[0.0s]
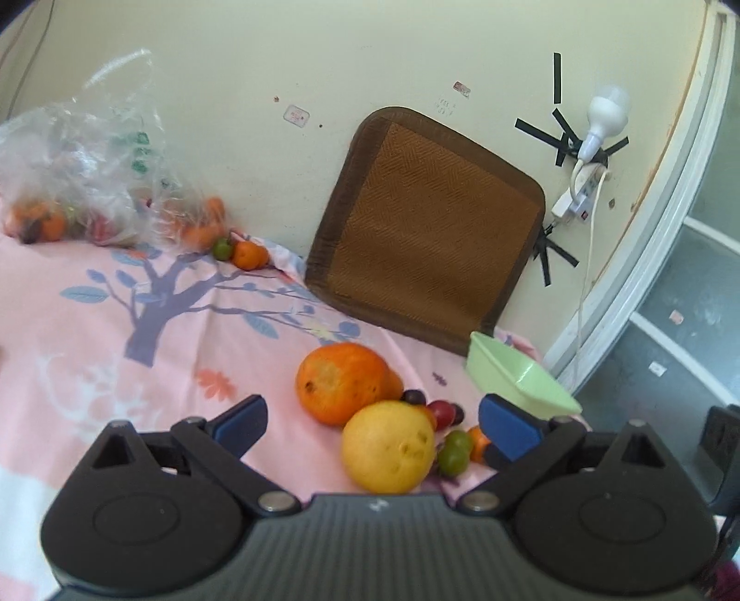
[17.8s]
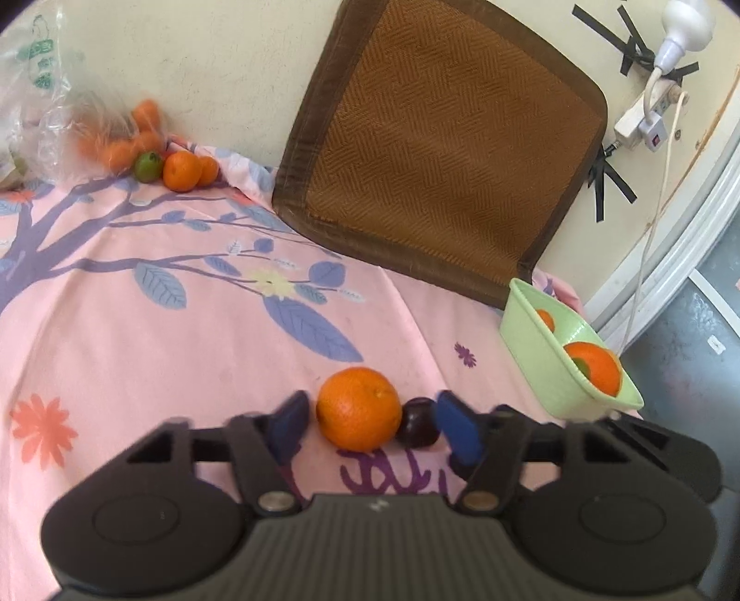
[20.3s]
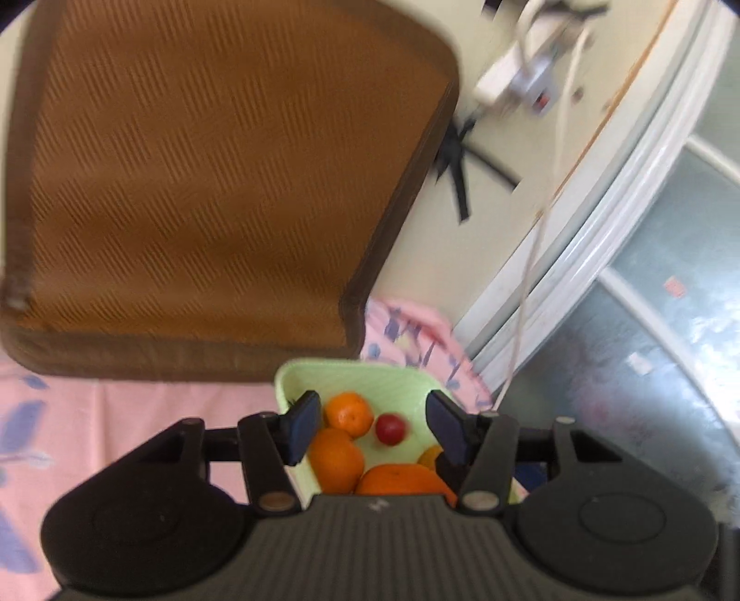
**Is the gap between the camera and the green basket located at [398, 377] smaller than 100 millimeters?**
no

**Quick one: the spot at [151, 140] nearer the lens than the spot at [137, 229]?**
yes

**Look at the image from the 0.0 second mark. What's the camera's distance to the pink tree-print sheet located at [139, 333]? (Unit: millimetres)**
The pink tree-print sheet located at [139, 333] sits 210 millimeters from the camera.

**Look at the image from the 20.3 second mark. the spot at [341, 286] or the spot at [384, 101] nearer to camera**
Between the spot at [341, 286] and the spot at [384, 101], the one that comes first in depth is the spot at [384, 101].

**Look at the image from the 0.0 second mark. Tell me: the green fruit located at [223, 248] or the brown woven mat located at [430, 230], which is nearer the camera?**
The green fruit located at [223, 248] and the brown woven mat located at [430, 230] differ in depth, and the closer of them is the green fruit.

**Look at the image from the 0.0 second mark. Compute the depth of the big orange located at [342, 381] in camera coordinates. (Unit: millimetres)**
The big orange located at [342, 381] is at a depth of 228 millimeters.

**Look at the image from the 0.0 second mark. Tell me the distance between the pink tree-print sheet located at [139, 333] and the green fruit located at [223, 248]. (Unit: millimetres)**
Measured in 3D, the distance from the pink tree-print sheet located at [139, 333] to the green fruit located at [223, 248] is 214 millimeters.

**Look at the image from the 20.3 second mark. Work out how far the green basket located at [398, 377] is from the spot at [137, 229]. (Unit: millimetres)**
The Euclidean distance from the green basket located at [398, 377] to the spot at [137, 229] measures 257 millimeters.

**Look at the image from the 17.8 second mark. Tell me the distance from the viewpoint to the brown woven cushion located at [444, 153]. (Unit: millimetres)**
Relative to the camera, the brown woven cushion located at [444, 153] sits at a depth of 351 millimeters.

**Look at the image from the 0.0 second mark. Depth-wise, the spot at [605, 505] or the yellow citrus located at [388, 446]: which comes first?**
Comparing the spot at [605, 505] with the yellow citrus located at [388, 446], the nearer to the camera is the spot at [605, 505].

